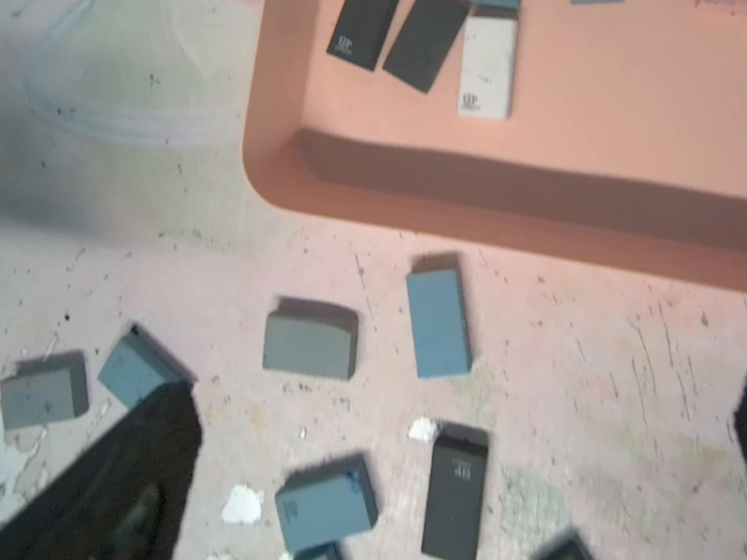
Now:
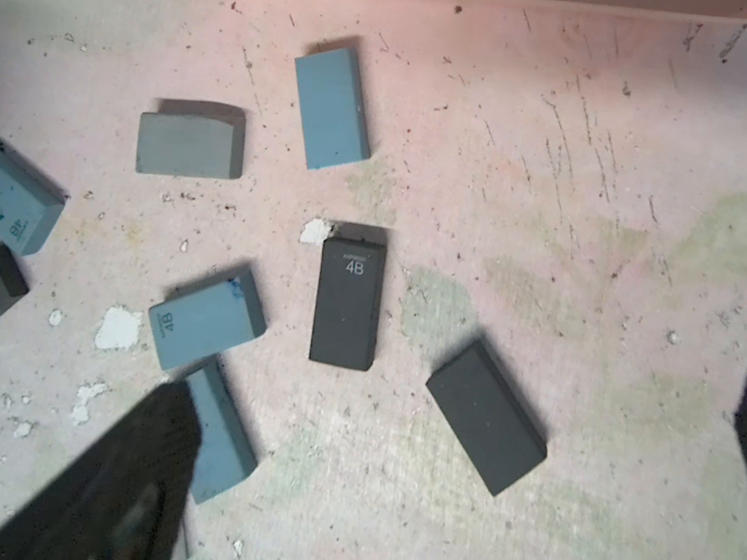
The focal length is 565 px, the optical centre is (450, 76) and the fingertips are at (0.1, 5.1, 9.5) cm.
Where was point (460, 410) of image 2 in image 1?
out of view
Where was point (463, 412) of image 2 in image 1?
out of view
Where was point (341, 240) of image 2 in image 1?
[448, 442]
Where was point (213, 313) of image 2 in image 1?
[333, 503]
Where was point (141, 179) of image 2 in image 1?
[265, 372]
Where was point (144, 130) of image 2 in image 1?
[270, 331]
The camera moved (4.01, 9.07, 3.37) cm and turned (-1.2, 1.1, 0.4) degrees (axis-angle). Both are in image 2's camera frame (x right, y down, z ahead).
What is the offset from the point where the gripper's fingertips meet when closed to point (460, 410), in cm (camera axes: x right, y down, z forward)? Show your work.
Same point in image 1: out of view, so can't triangulate
Depth by eye ≈ 21.4 cm
Right of the camera ≈ 0.4 cm
Down from the camera ≈ 11.8 cm
From the fingertips = (right, down, depth) - fingertips = (0.4, 11.8, 21.4) - (0.1, 5.1, 9.5) = (0.3, 6.7, 11.9) cm
Between the fingers? no
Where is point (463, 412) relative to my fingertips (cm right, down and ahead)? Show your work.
Same point in image 1: out of view, so can't triangulate
Depth by eye ≈ 21.4 cm
Right of the camera ≈ 0.5 cm
Down from the camera ≈ 11.9 cm
From the fingertips = (right, down, depth) - fingertips = (0.5, 11.9, 21.4) - (0.1, 5.1, 9.5) = (0.4, 6.8, 11.9) cm
Between the fingers? no
